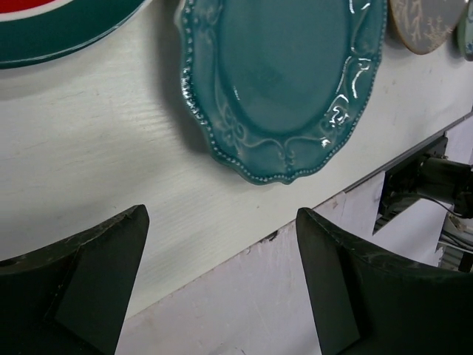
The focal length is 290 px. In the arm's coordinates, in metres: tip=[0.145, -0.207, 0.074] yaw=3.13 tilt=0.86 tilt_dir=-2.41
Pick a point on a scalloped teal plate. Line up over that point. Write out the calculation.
Scalloped teal plate: at (278, 74)
Spot straight below the gripper: (166, 182)
Error right in the image ≈ 0.089 m
Error up in the image ≈ 0.067 m
Image right, in the arm's axes = (cos(yaw), sin(yaw)) = (cos(3.13), sin(3.13)) = (-1.000, 0.012)
Image up, in the arm's axes = (-sin(yaw), cos(yaw)) = (-0.012, -1.000)
Move = error right * image right + error up * image up = 0.089 * (-1.000, 0.012) + 0.067 * (-0.012, -1.000) = (-0.090, -0.066) m
New position = tip + move = (0.145, -0.207) + (-0.090, -0.066) = (0.055, -0.273) m
Length of the move = sqrt((-0.090)^2 + (-0.066)^2) = 0.112 m
Lined up already (within 0.02 m)? 0.112 >= 0.02, so no
